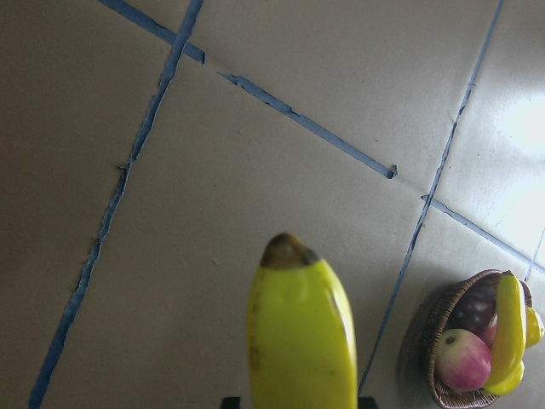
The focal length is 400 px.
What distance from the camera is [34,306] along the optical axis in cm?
29.5

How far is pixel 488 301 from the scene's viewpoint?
589mm

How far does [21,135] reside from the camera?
27.2 centimetres

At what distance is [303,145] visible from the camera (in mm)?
411

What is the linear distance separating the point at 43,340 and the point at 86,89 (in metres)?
0.19

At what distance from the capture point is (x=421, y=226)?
0.55 meters

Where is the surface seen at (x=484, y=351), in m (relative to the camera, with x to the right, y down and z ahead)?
(0.297, 0.204, 0.555)

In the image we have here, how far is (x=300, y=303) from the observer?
0.422ft

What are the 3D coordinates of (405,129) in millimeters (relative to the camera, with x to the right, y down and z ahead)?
(167, -97, 498)

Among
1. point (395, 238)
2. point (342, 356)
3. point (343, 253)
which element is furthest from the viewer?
point (395, 238)

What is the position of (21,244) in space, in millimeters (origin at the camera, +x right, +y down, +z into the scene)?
(-180, 27, 283)

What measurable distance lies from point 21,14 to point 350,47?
0.30 metres

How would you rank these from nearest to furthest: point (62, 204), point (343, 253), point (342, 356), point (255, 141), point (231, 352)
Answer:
1. point (342, 356)
2. point (62, 204)
3. point (255, 141)
4. point (231, 352)
5. point (343, 253)

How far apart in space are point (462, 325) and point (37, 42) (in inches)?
24.28

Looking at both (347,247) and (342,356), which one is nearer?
(342,356)

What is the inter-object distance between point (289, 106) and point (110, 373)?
292 mm

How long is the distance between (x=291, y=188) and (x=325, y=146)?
0.202 ft

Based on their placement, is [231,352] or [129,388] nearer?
[129,388]

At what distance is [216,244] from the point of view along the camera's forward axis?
37.4 centimetres

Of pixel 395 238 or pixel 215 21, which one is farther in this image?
pixel 395 238

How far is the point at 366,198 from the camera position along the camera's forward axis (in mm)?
479

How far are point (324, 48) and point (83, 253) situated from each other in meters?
0.30

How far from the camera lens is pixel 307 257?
0.14 m
